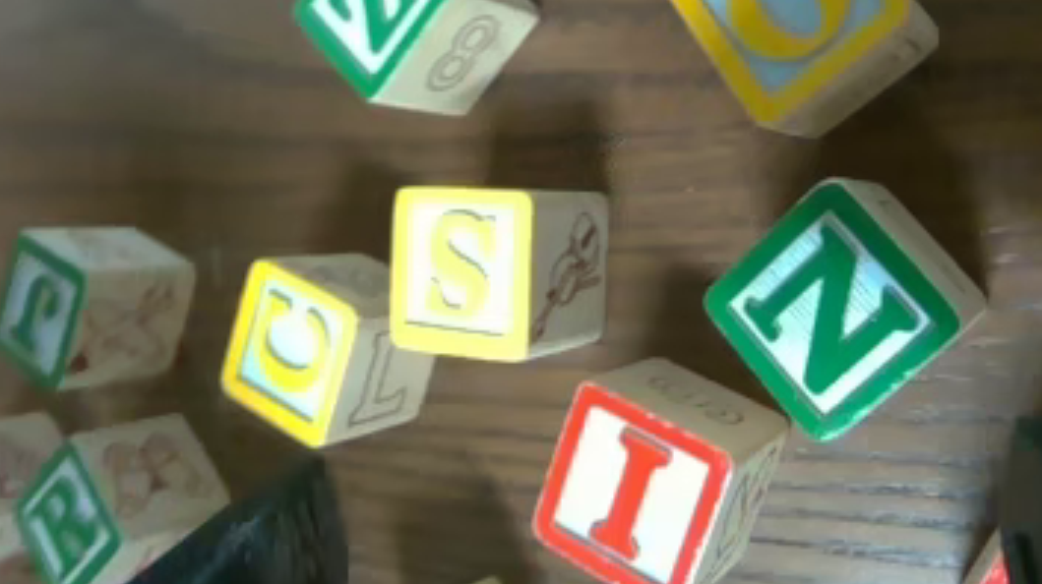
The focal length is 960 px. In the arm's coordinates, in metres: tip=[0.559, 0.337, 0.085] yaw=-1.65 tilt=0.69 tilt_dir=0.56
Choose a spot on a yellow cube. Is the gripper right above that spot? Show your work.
Yellow cube: pixel (804, 16)
Where the gripper would land: (808, 442)
Error right in the picture ≈ 0.002 m
Error up in the picture ≈ 0.064 m
Picture right, in the arm's axes = (cos(yaw), sin(yaw)) = (cos(-1.65), sin(-1.65)) = (-0.079, -0.997)
Picture up, in the arm's axes = (-sin(yaw), cos(yaw)) = (0.997, -0.079)
Move = error right × picture right + error up × picture up = 0.002 × (-0.079, -0.997) + 0.064 × (0.997, -0.079) = (0.064, -0.007) m
Goal = tip + move = (0.559, 0.337) + (0.064, -0.007) = (0.623, 0.330) m
Length of the move = √(0.064² + (-0.007)²) = 0.064 m
Lined up (within 0.02 m)? 0.064 ≥ 0.02, so no
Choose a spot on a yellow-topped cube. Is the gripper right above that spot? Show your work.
Yellow-topped cube: pixel (494, 249)
Where the gripper would land: (808, 442)
Error right in the picture ≈ -0.056 m
Error up in the picture ≈ 0.029 m
Picture right, in the arm's axes = (cos(yaw), sin(yaw)) = (cos(-1.65), sin(-1.65)) = (-0.079, -0.997)
Picture up, in the arm's axes = (-sin(yaw), cos(yaw)) = (0.997, -0.079)
Move = error right × picture right + error up × picture up = -0.056 × (-0.079, -0.997) + 0.029 × (0.997, -0.079) = (0.033, 0.054) m
Goal = tip + move = (0.559, 0.337) + (0.033, 0.054) = (0.592, 0.391) m
Length of the move = √(0.033² + 0.054²) = 0.063 m
Lined up (within 0.02 m)? 0.063 ≥ 0.02, so no
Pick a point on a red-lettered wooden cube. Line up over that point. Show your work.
Red-lettered wooden cube: pixel (671, 446)
Where the gripper would land: (808, 442)
Error right in the picture ≈ -0.022 m
Error up in the picture ≈ -0.003 m
Picture right, in the arm's axes = (cos(yaw), sin(yaw)) = (cos(-1.65), sin(-1.65)) = (-0.079, -0.997)
Picture up, in the arm's axes = (-sin(yaw), cos(yaw)) = (0.997, -0.079)
Move = error right × picture right + error up × picture up = -0.022 × (-0.079, -0.997) + (-0.003) × (0.997, -0.079) = (-0.001, 0.022) m
Goal = tip + move = (0.559, 0.337) + (-0.001, 0.022) = (0.558, 0.359) m
Length of the move = √((-0.001)² + 0.022²) = 0.022 m
Lined up before the move (within 0.02 m)? 0.022 ≥ 0.02, so no
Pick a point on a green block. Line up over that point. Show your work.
Green block: pixel (836, 317)
Where the gripper would land: (808, 442)
Error right in the picture ≈ 0.006 m
Error up in the picture ≈ 0.018 m
Picture right, in the arm's axes = (cos(yaw), sin(yaw)) = (cos(-1.65), sin(-1.65)) = (-0.079, -0.997)
Picture up, in the arm's axes = (-sin(yaw), cos(yaw)) = (0.997, -0.079)
Move = error right × picture right + error up × picture up = 0.006 × (-0.079, -0.997) + 0.018 × (0.997, -0.079) = (0.017, -0.007) m
Goal = tip + move = (0.559, 0.337) + (0.017, -0.007) = (0.576, 0.330) m
Length of the move = √(0.017² + (-0.007)²) = 0.018 m
Lined up before the move (within 0.02 m)? 0.018 < 0.02, so yes
